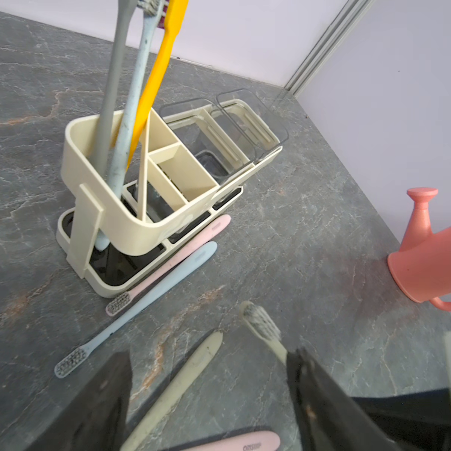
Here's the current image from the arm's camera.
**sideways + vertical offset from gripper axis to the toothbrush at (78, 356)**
Left: 8.9 cm / down: 7.1 cm

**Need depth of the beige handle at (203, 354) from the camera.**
22.5 cm

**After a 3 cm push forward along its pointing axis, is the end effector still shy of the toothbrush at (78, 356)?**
Yep

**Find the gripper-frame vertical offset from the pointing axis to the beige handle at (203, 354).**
Down: 11.2 cm

